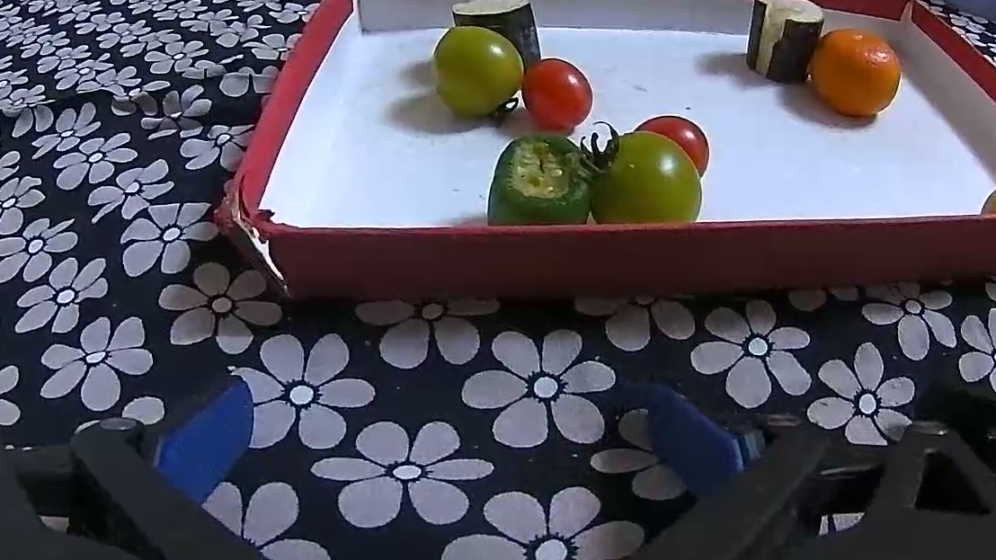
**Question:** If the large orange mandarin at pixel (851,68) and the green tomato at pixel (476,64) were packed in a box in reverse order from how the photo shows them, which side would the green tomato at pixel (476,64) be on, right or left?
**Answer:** right

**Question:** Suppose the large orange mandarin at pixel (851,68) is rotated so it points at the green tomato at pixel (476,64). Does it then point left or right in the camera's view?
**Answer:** left

